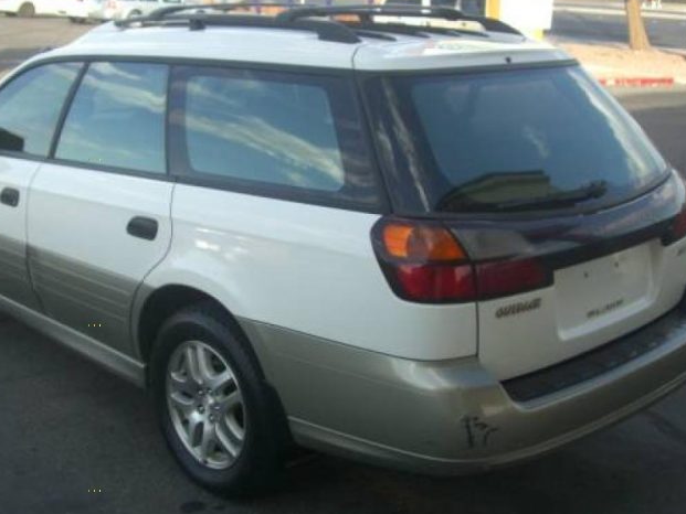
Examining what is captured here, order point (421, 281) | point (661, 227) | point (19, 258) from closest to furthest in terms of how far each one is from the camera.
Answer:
1. point (421, 281)
2. point (661, 227)
3. point (19, 258)

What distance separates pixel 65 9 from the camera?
3895 centimetres

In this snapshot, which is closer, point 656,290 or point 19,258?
point 656,290

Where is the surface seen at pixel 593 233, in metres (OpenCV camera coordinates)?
(0.85, -0.08, 3.35)

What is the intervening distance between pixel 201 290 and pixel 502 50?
4.72ft

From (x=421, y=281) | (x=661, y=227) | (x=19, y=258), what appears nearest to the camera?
(x=421, y=281)

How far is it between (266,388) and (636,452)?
1.74 m

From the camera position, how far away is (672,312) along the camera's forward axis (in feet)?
12.9

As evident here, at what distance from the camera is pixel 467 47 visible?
3630mm

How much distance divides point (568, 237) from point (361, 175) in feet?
2.35

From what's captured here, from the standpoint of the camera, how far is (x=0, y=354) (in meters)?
5.23

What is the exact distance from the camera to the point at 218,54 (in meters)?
3.82

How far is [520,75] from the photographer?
12.1 feet

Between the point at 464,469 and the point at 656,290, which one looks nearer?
the point at 464,469

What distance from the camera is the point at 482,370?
3085 millimetres

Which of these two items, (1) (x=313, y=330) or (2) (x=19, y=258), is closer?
(1) (x=313, y=330)

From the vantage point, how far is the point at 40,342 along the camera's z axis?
5.42 m

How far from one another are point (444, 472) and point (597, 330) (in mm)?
790

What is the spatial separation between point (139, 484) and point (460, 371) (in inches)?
60.5

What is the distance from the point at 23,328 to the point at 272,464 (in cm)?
265

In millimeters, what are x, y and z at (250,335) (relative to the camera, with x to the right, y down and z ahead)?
(-328, 279, 3431)

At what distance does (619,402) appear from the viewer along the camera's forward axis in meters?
3.45

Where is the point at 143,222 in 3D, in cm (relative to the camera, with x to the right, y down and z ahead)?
(-79, -14, 385)
